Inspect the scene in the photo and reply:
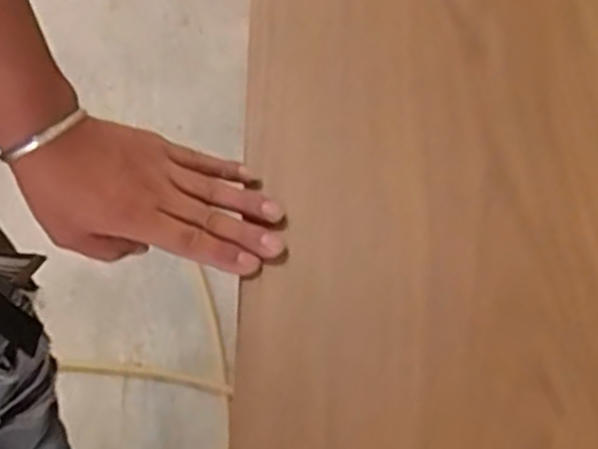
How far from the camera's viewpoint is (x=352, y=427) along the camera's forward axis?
17.30 inches

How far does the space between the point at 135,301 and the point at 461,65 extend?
2.782 feet

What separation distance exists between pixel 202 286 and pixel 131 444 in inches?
10.52

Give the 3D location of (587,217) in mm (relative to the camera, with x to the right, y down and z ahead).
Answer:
(194, -5, 498)

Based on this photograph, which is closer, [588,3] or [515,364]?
[515,364]

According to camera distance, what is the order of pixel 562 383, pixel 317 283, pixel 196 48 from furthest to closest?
pixel 196 48, pixel 317 283, pixel 562 383

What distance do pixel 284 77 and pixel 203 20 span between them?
1130 millimetres

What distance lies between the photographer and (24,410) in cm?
76.9

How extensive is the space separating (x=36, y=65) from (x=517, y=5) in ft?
1.225

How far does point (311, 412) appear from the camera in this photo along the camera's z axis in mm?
450

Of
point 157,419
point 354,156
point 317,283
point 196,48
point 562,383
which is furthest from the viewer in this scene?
point 196,48

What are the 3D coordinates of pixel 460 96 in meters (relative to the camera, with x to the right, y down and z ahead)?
(0.123, -0.098, 0.558)

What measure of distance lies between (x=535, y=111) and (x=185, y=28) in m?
1.209

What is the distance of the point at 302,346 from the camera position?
0.473 meters

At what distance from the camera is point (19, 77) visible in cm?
46.0

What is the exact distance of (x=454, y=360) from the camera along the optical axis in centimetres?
45.3

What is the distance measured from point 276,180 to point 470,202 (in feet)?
0.456

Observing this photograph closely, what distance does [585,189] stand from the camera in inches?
19.96

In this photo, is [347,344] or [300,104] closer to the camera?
[347,344]

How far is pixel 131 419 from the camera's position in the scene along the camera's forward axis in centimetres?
116.7

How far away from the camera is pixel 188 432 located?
3.817 ft

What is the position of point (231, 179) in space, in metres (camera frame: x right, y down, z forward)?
(-0.048, -0.032, 0.525)

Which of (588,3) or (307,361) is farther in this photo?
(588,3)
